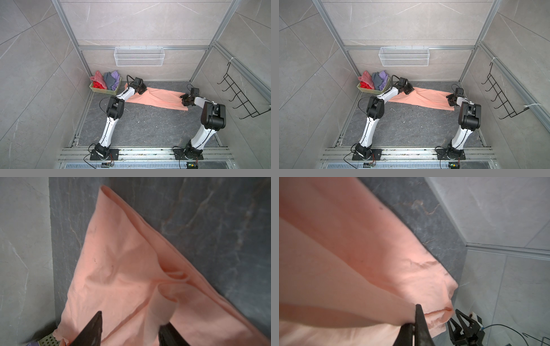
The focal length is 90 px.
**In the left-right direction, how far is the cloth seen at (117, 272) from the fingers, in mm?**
left by 15 mm

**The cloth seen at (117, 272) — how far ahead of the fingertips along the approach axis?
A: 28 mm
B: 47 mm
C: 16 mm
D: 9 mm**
B

